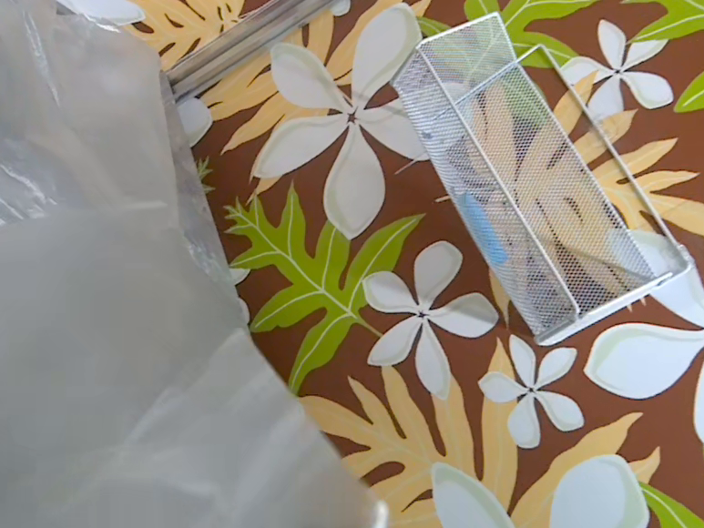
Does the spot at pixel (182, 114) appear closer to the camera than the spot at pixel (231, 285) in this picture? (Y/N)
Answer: N
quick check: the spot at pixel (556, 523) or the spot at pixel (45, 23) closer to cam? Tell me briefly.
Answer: Closer: the spot at pixel (45, 23)
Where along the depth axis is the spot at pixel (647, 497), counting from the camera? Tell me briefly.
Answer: Close to 57.9 centimetres.
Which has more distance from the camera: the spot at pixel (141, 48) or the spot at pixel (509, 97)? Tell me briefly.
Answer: I'd go with the spot at pixel (509, 97).
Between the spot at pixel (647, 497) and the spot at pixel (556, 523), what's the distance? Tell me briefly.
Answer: ~8.3 centimetres
